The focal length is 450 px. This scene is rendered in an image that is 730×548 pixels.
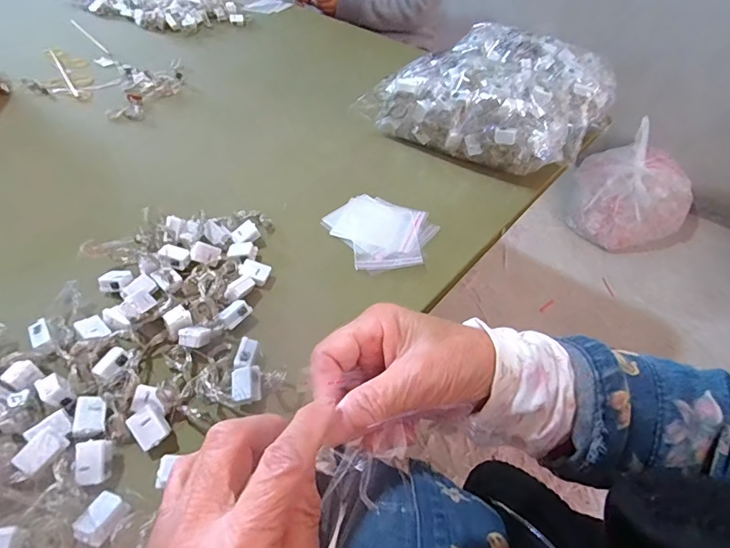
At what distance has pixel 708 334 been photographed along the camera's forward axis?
99.5cm

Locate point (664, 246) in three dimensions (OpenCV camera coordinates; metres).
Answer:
(0.757, -0.072, 1.103)

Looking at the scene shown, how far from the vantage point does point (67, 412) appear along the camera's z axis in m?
0.33

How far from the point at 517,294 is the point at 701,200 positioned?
1.977ft

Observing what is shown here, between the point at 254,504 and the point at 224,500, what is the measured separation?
0.65 inches

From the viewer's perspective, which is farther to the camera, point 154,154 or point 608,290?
point 608,290

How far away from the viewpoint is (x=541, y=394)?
9.58 inches

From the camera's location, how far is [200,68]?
2.318 ft

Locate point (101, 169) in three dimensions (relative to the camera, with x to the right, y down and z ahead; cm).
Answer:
(-30.6, -12.3, 53.2)

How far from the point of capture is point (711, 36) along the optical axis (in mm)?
977

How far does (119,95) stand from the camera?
62.3cm

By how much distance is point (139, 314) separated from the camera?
14.71 inches

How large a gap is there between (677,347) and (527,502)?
82.0cm

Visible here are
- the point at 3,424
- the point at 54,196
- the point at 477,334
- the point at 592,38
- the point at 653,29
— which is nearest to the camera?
the point at 477,334

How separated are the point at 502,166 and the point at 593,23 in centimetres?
84.1

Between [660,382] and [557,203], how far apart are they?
3.386ft

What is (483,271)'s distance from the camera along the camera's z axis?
111.0 centimetres

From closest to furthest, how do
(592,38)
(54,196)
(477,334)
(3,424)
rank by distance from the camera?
(477,334)
(3,424)
(54,196)
(592,38)

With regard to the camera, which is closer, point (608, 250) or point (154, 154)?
point (154, 154)

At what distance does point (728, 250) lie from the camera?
108.5 cm

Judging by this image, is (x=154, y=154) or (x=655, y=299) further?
(x=655, y=299)

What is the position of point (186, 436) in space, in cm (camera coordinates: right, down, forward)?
(-12.8, 11.6, 34.0)

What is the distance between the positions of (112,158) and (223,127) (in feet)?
0.46
